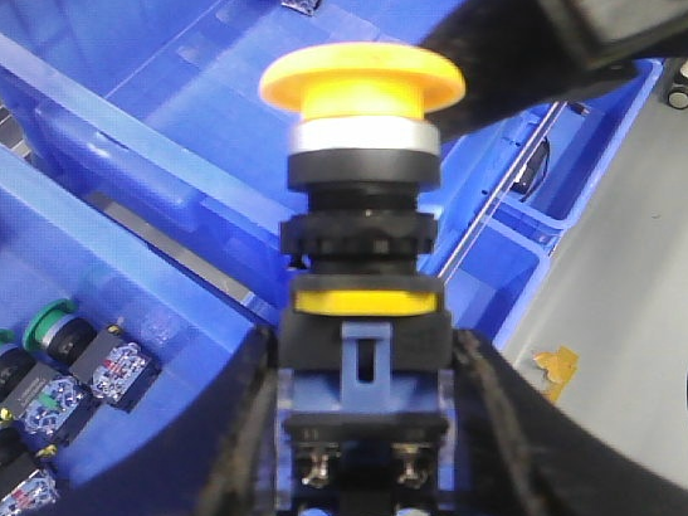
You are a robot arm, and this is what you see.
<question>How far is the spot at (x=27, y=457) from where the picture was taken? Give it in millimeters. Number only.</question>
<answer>362</answer>
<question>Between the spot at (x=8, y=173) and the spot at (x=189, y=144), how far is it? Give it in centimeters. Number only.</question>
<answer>21</answer>
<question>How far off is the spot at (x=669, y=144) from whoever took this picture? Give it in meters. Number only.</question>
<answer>1.46</answer>
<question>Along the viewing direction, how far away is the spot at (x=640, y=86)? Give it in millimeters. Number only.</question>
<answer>1066</answer>
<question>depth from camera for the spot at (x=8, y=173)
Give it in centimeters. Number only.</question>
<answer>29</answer>
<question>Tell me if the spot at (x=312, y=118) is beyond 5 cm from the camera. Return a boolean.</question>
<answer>True</answer>
